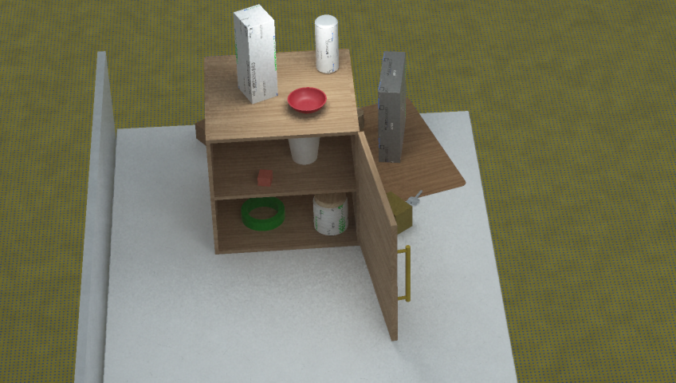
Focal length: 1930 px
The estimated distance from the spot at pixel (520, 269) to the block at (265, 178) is 155 cm.
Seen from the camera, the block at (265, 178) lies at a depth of 442 cm.
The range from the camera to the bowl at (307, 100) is 440 cm.
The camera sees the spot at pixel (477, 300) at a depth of 438 cm.
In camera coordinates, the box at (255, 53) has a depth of 432 cm.
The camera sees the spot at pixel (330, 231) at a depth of 453 cm.
